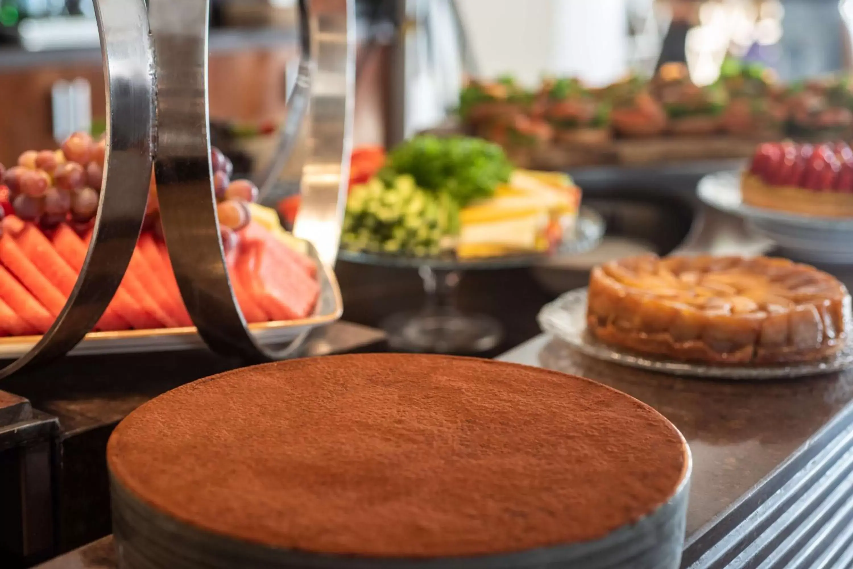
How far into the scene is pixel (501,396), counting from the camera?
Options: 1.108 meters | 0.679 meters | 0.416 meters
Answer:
1.108 meters
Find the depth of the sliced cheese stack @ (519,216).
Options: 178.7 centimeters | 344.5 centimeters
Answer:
178.7 centimeters
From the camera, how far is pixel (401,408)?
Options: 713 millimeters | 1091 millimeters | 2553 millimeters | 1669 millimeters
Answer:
1091 millimeters
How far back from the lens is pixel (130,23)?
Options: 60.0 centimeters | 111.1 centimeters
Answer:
111.1 centimeters
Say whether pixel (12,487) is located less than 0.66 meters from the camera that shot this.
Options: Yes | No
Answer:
No
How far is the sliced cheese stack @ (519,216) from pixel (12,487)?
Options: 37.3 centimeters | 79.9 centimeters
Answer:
79.9 centimeters
